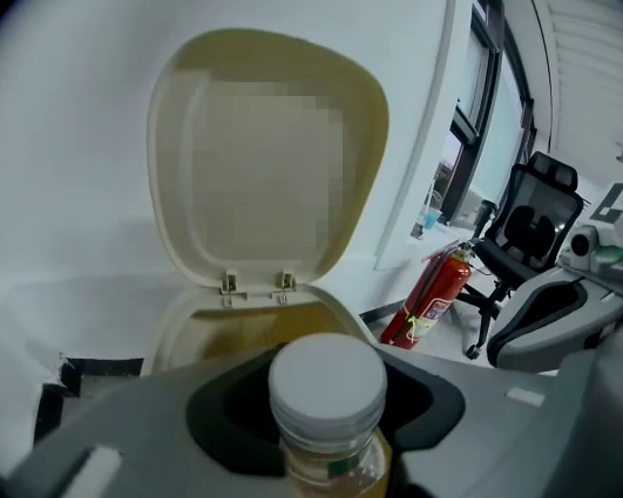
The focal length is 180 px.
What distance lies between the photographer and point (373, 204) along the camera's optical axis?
40.2cm

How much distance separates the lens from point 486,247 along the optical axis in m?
0.587

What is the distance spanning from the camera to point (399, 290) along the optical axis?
2.146 feet

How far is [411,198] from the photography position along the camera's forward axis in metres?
0.412

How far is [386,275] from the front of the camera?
1.828ft

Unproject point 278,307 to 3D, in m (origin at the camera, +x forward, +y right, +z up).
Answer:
(0.201, -0.039, -0.069)

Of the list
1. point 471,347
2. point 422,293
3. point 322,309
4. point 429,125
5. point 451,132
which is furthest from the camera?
point 451,132

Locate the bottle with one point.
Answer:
(327, 390)

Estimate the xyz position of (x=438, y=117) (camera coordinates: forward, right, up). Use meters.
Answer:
(0.311, 0.295, 0.322)

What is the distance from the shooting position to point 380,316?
700mm

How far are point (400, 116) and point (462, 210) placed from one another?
1.567 meters

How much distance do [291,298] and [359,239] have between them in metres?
0.291

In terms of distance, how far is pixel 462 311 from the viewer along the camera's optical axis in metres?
0.841

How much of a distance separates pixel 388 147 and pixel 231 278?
39.0 cm

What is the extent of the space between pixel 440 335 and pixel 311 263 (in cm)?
85.6

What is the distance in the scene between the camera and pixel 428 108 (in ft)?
1.004

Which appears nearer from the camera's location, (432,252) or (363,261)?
(363,261)

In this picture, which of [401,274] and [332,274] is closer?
[332,274]
